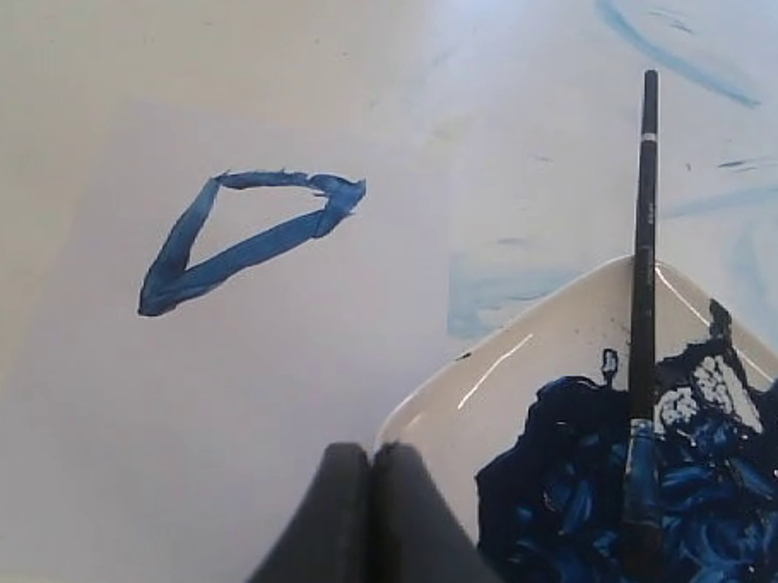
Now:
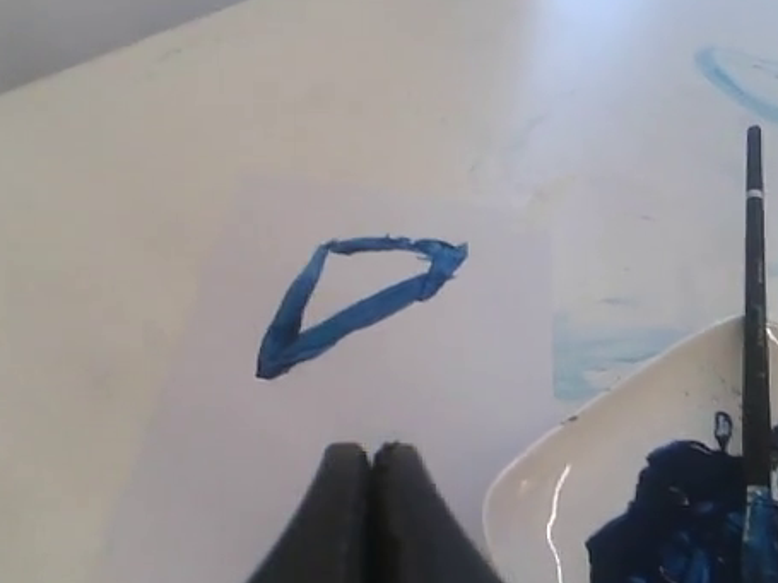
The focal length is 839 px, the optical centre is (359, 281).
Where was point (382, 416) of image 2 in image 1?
[271, 355]
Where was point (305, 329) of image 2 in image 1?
[192, 265]
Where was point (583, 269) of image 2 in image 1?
[481, 208]
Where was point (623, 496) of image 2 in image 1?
[512, 430]
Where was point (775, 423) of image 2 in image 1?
[659, 359]
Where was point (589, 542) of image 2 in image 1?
[478, 476]
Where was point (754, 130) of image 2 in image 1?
[651, 74]
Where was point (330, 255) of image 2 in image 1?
[221, 189]
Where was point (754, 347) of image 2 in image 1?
[643, 287]
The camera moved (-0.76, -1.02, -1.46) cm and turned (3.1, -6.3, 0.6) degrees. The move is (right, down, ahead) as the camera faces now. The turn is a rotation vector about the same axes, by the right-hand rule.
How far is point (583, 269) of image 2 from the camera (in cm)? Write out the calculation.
Same point in image 1: (481, 208)
Lens distortion: small
Without the rotation = (481, 208) rotated by (-3.1, 6.3, -0.6) degrees = (576, 251)
Disparity in y = 251 − 269 = -18 px
Pixels from centre = 251 − 281 = -30 px
Depth = (focal length × move down − pixels from centre × move ahead) ÷ disparity = (839 × (-1.02) − (-30) × (-1.46)) ÷ (-18) = (-855.78 − 43.8) ÷ (-18) = -899.58 ÷ (-18) = 50.0 cm
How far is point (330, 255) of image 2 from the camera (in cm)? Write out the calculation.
Same point in image 1: (221, 189)
Lens distortion: small
Without the rotation = (221, 189) rotated by (-3.1, 6.3, -0.6) degrees = (314, 237)
Disparity in y = 237 − 255 = -18 px
Pixels from centre = 237 − 281 = -44 px
Depth = (focal length × move down − pixels from centre × move ahead) ÷ disparity = (839 × (-1.02) − (-44) × (-1.46)) ÷ (-18) = (-855.78 − 64.24) ÷ (-18) = -920.02 ÷ (-18) = 51.1 cm
